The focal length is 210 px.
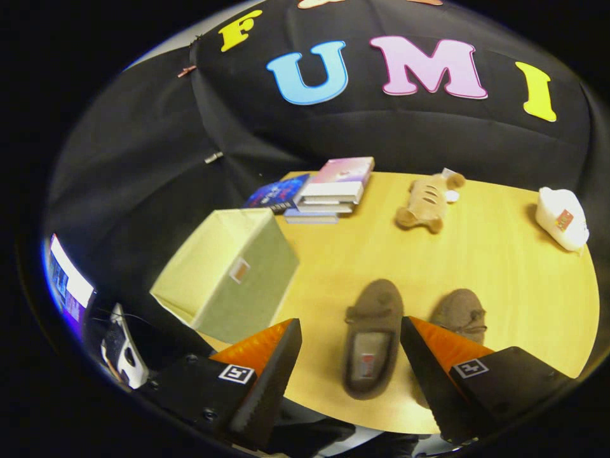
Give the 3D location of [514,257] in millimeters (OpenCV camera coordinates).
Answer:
(426, 66, 264)

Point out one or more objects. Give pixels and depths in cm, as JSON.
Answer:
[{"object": "desk", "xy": [510, 267], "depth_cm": 25.6}]

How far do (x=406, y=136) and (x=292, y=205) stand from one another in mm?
485

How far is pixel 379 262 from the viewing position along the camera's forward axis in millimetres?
419

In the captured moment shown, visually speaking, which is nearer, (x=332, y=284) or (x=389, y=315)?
(x=389, y=315)

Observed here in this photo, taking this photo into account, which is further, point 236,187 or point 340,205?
point 236,187

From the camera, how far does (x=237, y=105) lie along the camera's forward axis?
85.3cm

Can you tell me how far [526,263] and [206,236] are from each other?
0.73 m

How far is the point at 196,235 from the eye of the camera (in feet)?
1.49

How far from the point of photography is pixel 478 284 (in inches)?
10.74

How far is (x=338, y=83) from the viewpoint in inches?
22.29

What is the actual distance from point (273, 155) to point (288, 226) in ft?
1.95

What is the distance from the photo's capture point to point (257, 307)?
1.194 ft

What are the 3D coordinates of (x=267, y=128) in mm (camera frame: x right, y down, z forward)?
(-211, -558, 906)

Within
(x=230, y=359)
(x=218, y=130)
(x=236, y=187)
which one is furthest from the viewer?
(x=236, y=187)

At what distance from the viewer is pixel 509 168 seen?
43.3cm

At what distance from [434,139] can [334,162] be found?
0.37 meters

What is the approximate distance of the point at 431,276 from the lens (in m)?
0.34
